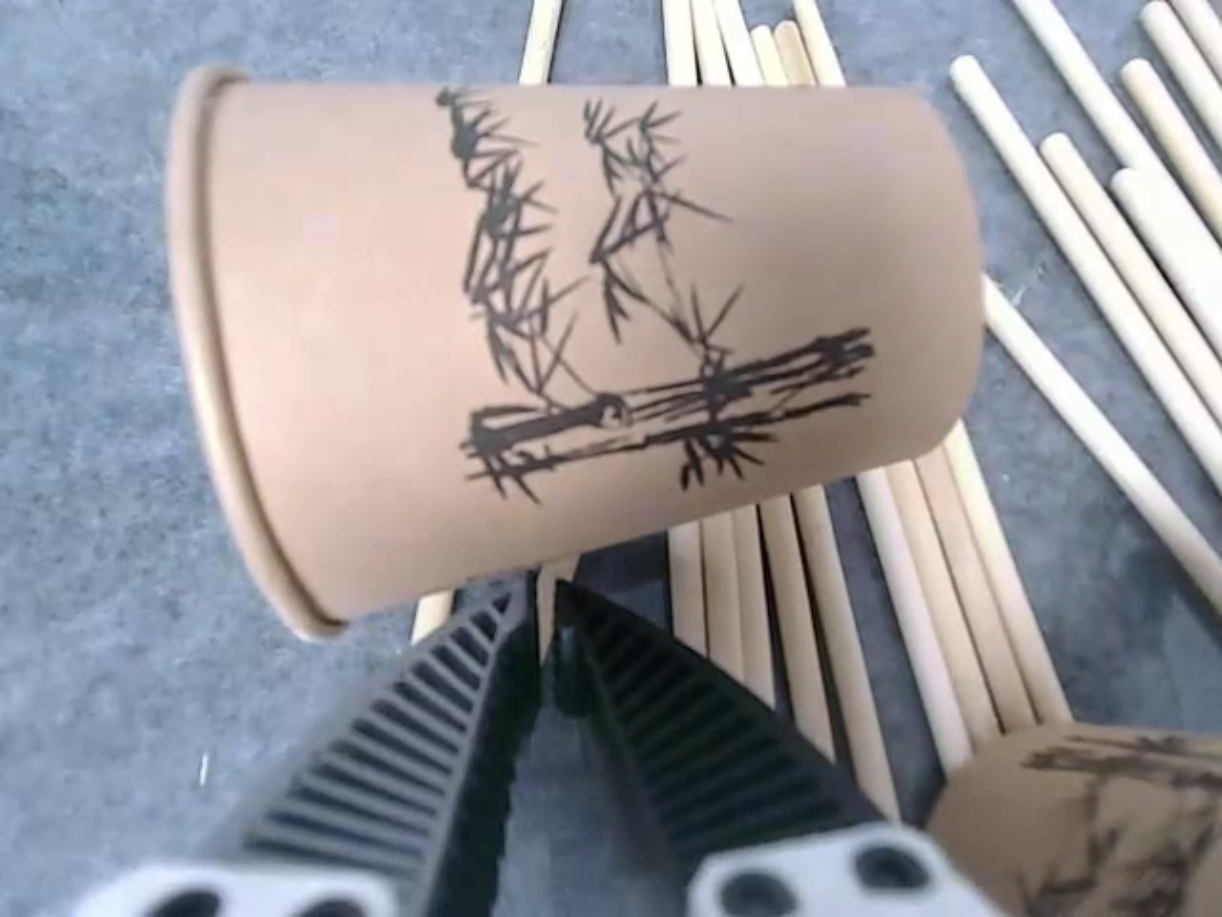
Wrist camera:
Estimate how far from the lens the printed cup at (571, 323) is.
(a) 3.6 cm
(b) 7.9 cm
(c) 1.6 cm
(b) 7.9 cm
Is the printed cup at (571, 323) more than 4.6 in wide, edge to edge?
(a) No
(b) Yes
(a) No
